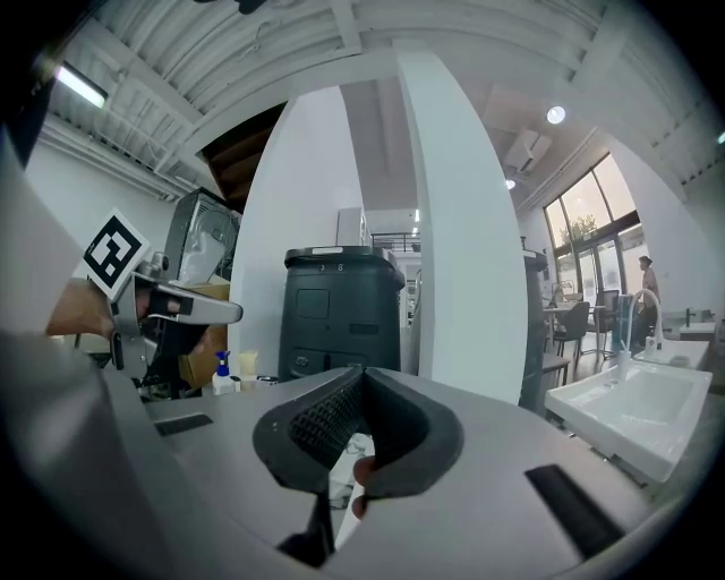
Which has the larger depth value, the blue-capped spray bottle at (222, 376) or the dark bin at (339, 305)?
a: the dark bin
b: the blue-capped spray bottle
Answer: a
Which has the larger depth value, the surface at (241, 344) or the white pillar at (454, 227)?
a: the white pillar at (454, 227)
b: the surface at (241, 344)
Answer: b
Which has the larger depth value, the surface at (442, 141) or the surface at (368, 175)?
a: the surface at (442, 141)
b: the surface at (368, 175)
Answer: b
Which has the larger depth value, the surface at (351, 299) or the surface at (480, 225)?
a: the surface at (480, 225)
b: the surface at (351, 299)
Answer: b
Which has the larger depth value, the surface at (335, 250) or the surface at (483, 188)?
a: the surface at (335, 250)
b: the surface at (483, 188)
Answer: a
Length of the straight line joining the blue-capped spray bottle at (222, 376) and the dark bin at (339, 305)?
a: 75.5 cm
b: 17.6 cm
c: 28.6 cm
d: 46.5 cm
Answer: d
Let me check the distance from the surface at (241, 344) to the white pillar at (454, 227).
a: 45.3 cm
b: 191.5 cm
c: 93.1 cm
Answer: c
